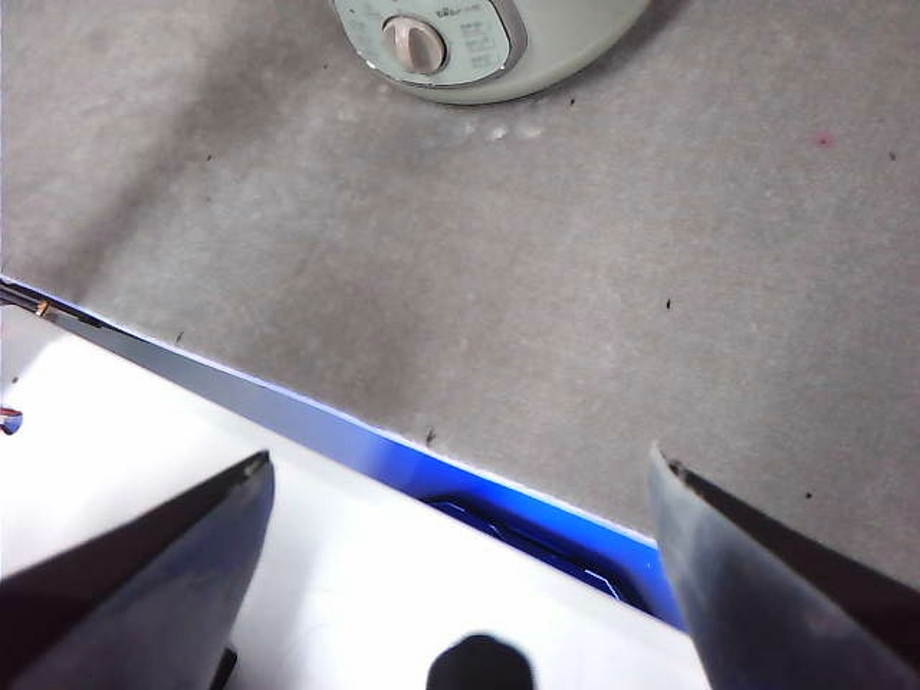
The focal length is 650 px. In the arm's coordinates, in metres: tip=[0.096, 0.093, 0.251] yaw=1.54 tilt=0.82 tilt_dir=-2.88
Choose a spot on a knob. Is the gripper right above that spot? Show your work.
Knob: pixel (413, 42)
Where the gripper would land: (607, 578)
Error right in the picture ≈ -0.082 m
Error up in the picture ≈ 0.288 m
Picture right, in the arm's axes = (cos(yaw), sin(yaw)) = (cos(1.54), sin(1.54)) = (0.031, 1.000)
Picture up, in the arm's axes = (-sin(yaw), cos(yaw)) = (-1.000, 0.031)
Move = error right × picture right + error up × picture up = -0.082 × (0.031, 1.000) + 0.288 × (-1.000, 0.031) = (-0.291, -0.073) m
Target = tip + move = (0.096, 0.093) + (-0.291, -0.073) = (-0.195, 0.020) m
Length of the move = √((-0.291)² + (-0.073)²) = 0.300 m
Lined up (within 0.02 m)? 0.300 ≥ 0.02, so no
